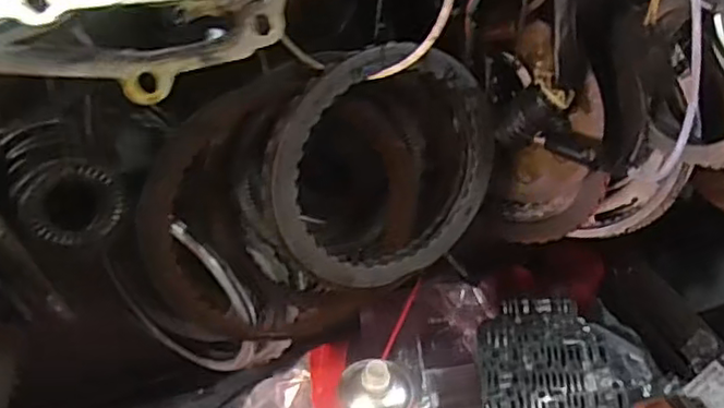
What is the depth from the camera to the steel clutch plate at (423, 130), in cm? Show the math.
Opposite edges: (380, 45), (380, 286)
Actual size parallel to the image plane ≈ 16.5 cm
Size in pixels = 286 - 45 = 241 px
Focal length ≈ 700 px
Depth = focal length × actual size / size in pixels = 700 × 16.5 / 241 = 47.9 cm
